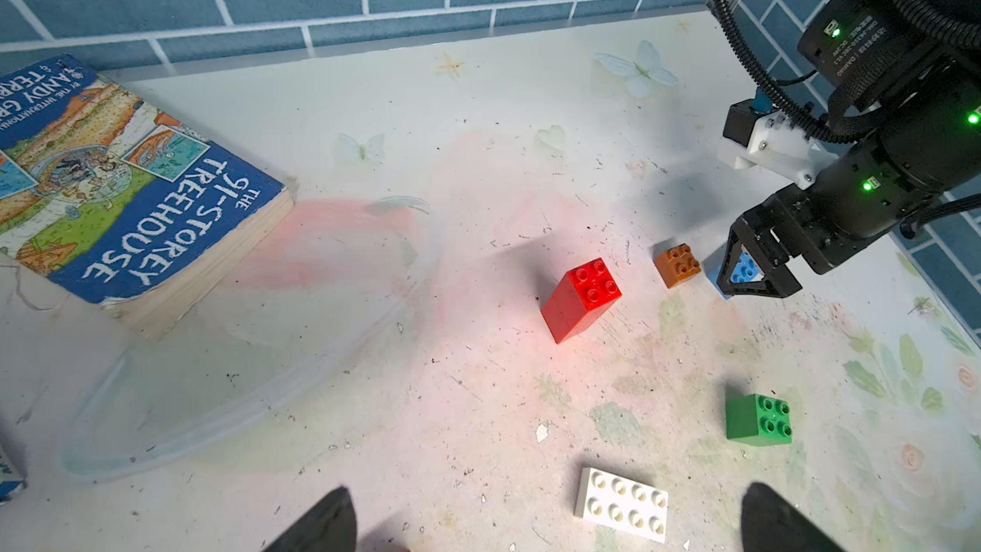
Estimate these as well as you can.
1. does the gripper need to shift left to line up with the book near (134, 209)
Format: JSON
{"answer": true}
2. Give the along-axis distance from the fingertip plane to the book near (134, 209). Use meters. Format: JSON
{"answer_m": 0.192}
